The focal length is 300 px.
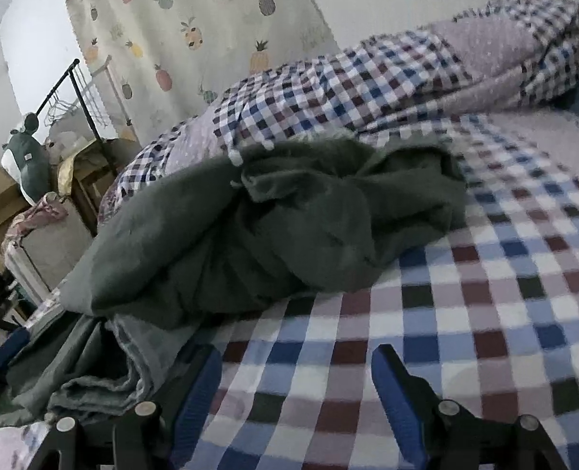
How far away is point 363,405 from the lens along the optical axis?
150 mm

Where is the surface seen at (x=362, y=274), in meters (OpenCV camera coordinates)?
(0.059, 0.031, 0.231)

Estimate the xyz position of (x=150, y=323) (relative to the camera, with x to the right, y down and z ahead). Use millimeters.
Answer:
(-114, 69, 216)

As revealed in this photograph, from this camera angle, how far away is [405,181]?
0.245 m

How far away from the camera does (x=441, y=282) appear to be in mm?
208

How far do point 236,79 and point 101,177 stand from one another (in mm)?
830

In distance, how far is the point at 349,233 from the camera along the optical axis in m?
0.226

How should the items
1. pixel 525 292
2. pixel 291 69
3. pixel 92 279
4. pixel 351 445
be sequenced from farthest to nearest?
pixel 291 69, pixel 92 279, pixel 525 292, pixel 351 445

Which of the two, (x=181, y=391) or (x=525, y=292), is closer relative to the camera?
(x=181, y=391)

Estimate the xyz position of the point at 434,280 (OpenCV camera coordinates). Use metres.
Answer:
(0.114, 0.033, 0.212)

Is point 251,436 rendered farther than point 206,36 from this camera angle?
No

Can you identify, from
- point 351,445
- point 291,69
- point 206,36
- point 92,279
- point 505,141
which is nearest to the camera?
point 351,445

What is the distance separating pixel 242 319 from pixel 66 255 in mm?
1286

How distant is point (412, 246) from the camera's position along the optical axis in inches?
9.90

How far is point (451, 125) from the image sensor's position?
545mm

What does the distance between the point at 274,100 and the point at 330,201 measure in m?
0.554

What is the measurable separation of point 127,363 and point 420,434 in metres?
0.232

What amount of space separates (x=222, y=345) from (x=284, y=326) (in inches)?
2.26

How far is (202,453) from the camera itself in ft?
0.448

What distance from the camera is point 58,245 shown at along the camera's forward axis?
41.13 inches

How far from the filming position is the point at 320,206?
0.748ft

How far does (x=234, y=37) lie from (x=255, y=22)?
109mm

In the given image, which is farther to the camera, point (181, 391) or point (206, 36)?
point (206, 36)
